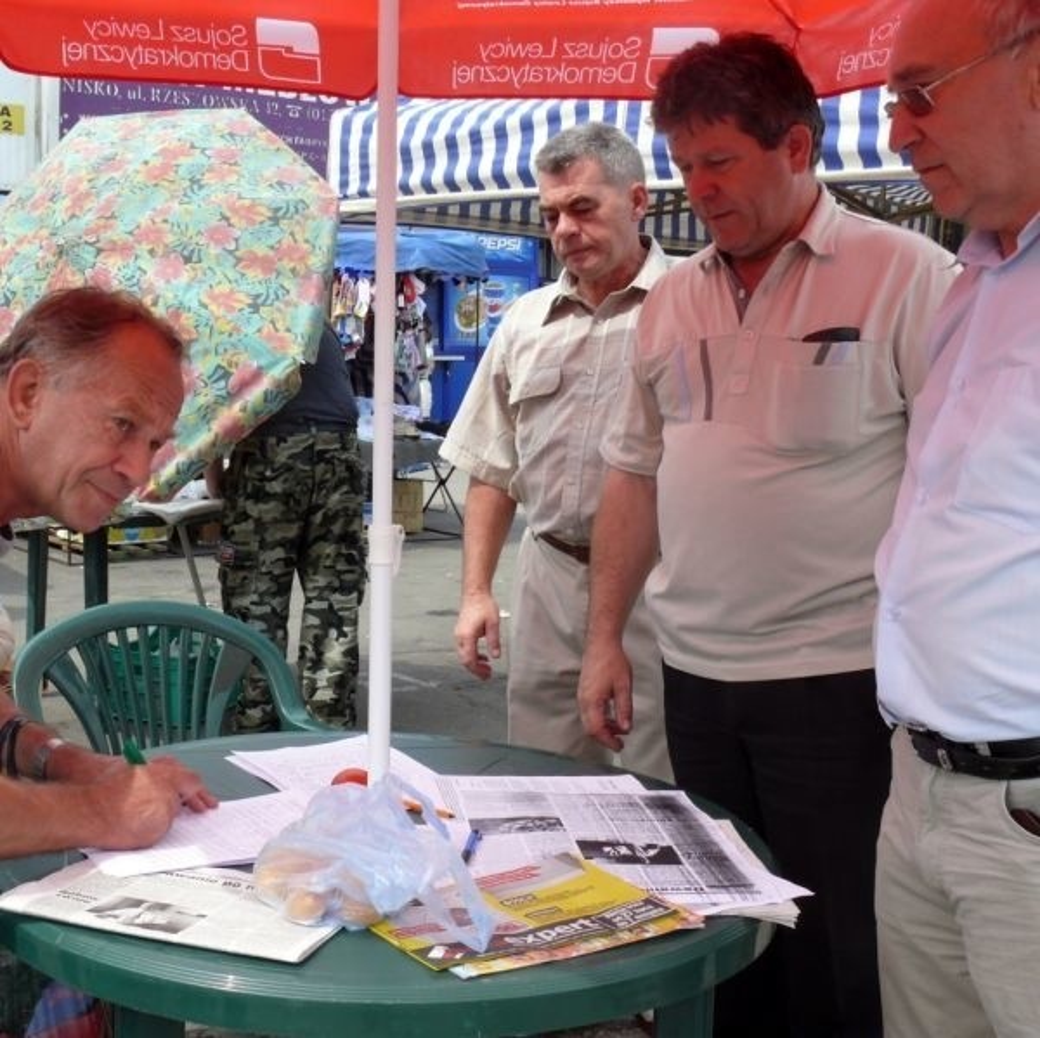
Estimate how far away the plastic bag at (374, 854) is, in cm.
162.5
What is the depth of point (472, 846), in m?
1.88
